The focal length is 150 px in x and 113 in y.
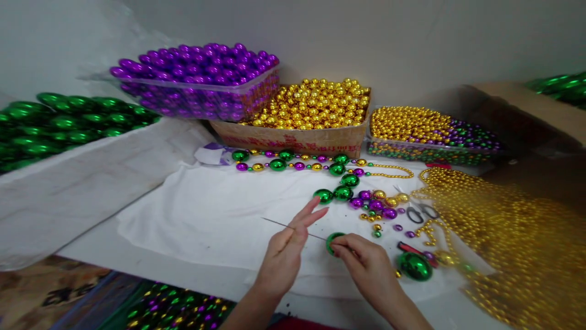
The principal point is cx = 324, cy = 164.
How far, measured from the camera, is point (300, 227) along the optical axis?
0.187m

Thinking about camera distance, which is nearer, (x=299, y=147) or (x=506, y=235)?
(x=506, y=235)

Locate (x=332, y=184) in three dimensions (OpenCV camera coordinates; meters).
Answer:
(0.027, 0.084, 0.468)

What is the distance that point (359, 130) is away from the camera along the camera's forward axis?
420 millimetres

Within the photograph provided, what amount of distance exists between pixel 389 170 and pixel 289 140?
36.7 cm

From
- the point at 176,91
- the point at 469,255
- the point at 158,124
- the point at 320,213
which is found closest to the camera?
the point at 320,213

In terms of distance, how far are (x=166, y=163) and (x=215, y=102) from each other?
1.039 ft

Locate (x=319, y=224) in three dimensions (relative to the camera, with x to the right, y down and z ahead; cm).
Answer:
(-1.0, 20.3, 37.8)

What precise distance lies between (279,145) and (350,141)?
0.836 ft

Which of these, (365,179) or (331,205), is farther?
(365,179)

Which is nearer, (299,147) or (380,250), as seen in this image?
(380,250)

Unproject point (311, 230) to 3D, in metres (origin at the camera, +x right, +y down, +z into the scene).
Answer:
(-0.032, 0.219, 0.370)

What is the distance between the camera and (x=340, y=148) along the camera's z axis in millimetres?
501

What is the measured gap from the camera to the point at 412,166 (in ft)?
1.740

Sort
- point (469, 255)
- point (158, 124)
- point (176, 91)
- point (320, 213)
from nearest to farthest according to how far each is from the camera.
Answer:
point (320, 213) < point (469, 255) < point (176, 91) < point (158, 124)

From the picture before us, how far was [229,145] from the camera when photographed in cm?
60.7

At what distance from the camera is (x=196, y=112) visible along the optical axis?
41.5 cm

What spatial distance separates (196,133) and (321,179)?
0.502m

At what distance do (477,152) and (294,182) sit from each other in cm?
58.8

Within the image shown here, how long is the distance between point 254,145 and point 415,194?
594 mm

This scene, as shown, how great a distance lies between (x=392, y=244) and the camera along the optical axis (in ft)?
1.120

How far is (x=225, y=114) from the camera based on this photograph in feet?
1.367

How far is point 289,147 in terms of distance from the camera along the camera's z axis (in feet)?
1.773
